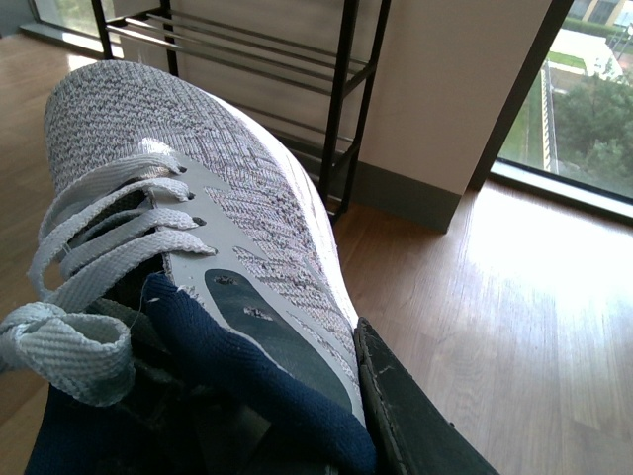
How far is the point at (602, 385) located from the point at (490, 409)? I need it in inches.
9.6in
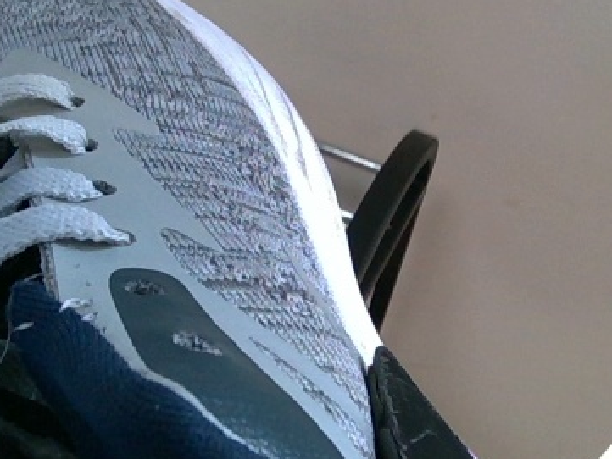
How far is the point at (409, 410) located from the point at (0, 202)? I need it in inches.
2.4in
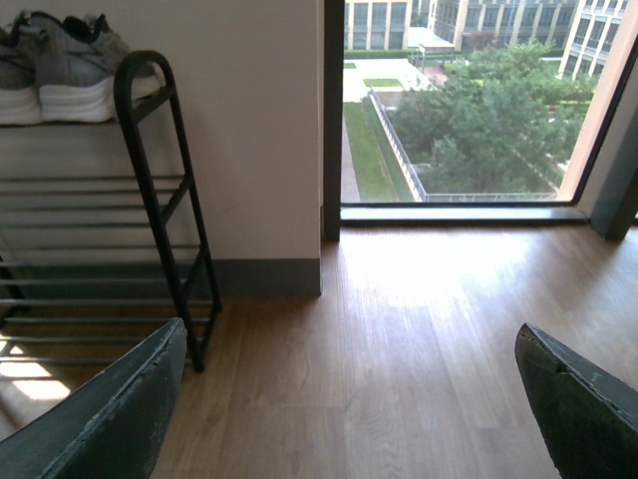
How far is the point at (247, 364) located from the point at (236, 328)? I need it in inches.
4.0in
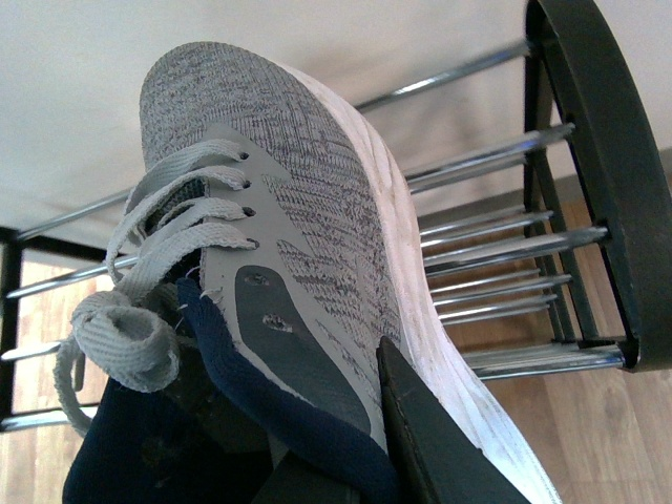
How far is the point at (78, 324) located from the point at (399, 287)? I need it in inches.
3.3in
